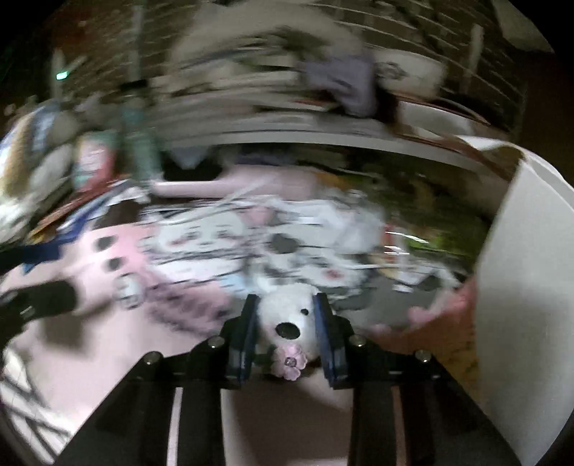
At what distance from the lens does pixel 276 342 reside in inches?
4.06

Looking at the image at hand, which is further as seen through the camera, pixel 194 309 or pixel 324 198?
pixel 324 198

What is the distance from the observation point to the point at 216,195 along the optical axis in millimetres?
230

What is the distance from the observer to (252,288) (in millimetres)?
156

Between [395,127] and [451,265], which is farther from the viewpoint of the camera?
[395,127]

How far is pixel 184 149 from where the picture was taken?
0.224m

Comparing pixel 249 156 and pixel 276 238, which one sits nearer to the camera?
pixel 276 238

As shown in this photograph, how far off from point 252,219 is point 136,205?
0.149m

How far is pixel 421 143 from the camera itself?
18.5 cm

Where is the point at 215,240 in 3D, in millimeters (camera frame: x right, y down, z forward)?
(-63, -2, 190)

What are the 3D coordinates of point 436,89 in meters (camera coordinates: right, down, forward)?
(0.191, -0.196, 0.179)

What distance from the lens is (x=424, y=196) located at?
0.254 metres

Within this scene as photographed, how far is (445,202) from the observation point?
9.62 inches

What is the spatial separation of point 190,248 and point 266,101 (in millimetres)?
184

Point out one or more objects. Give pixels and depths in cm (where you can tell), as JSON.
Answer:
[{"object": "small white plush panda", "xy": [289, 314], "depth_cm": 10.9}, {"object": "white container", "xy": [527, 287]}]

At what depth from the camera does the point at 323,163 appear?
0.290 metres

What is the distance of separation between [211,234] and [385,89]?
0.276m

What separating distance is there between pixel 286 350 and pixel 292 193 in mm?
167
